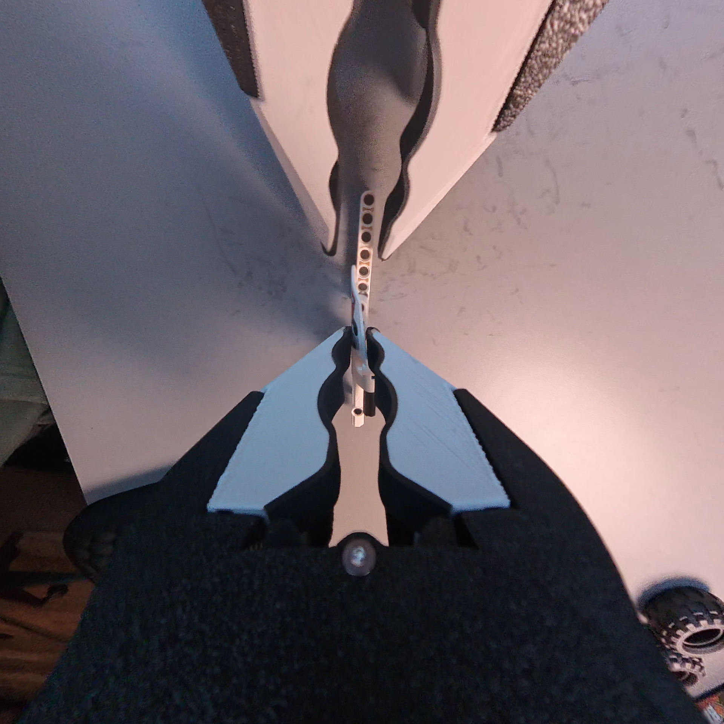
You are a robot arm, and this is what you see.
Question: Work out which of the spot at pixel (683, 526) and the spot at pixel (316, 156) is closer to the camera. Answer in JSON.
Answer: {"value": "spot at pixel (316, 156)"}

Question: Work out which of the spot at pixel (715, 600) and the spot at pixel (675, 333) is closer to the camera. Answer in JSON.
Answer: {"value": "spot at pixel (675, 333)"}

Question: Work out which of the spot at pixel (520, 553) and the spot at pixel (719, 334) is closer to the camera. Answer in JSON.
Answer: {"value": "spot at pixel (520, 553)"}

Question: How much distance separates the camera from the spot at pixel (202, 268)? Measure in centimetres. Answer in JSON.
Answer: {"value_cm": 16.2}

Question: how far the spot at pixel (316, 156) from the spot at pixel (520, 553)
Measure in centimetres. Answer in JSON.
Answer: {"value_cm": 11.6}

